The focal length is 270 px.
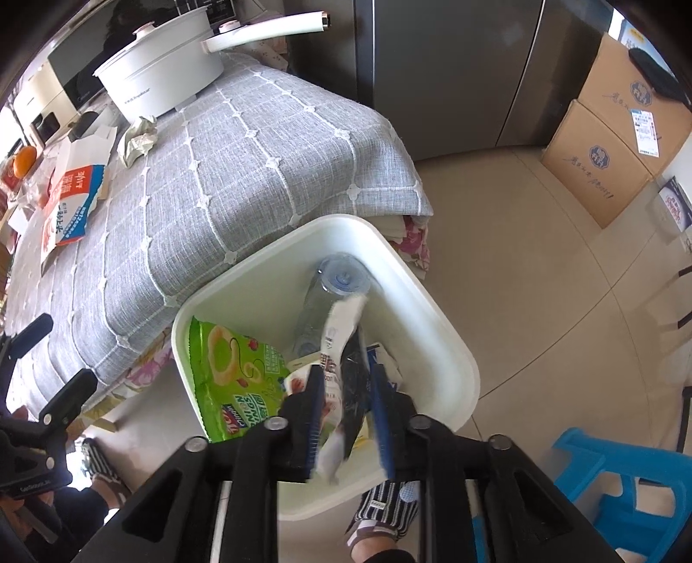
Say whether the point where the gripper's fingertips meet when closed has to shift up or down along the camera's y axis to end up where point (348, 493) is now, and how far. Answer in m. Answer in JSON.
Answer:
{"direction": "down", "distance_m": 0.109}

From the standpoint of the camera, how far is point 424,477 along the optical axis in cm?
5.7

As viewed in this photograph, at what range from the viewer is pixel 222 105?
27.6 cm

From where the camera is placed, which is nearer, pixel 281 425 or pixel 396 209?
pixel 281 425

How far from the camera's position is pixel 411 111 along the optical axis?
0.421m

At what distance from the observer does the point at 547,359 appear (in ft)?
1.458

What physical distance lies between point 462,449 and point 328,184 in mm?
232

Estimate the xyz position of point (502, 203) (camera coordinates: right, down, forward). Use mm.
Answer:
(403, -262, 576)

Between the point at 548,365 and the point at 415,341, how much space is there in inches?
16.06

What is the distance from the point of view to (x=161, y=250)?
18.9 centimetres

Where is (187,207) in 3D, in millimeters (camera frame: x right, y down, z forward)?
(-149, -90, 203)

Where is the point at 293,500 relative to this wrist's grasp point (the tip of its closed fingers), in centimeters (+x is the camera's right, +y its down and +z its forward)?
(-4.8, 13.1, 5.0)

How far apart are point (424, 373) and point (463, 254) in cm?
34.4

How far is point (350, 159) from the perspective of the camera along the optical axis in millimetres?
222

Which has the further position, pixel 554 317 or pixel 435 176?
pixel 435 176

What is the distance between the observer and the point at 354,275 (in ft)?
0.925

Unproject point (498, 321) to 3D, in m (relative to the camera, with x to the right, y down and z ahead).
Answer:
(0.305, 0.034, 0.478)

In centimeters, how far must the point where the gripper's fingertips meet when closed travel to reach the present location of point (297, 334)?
26.5

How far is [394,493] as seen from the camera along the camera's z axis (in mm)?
330

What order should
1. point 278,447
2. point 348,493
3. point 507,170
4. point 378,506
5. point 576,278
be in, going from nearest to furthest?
point 278,447, point 348,493, point 378,506, point 576,278, point 507,170

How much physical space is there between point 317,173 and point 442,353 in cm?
19.5

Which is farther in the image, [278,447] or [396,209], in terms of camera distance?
[396,209]

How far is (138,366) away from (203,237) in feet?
0.574

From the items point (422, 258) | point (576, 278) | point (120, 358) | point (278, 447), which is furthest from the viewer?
point (576, 278)

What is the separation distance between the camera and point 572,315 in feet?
1.548

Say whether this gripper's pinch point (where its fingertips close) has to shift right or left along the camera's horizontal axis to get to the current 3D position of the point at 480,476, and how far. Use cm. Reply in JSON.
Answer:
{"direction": "right", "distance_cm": 3.8}

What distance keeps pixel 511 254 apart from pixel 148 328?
67.1cm
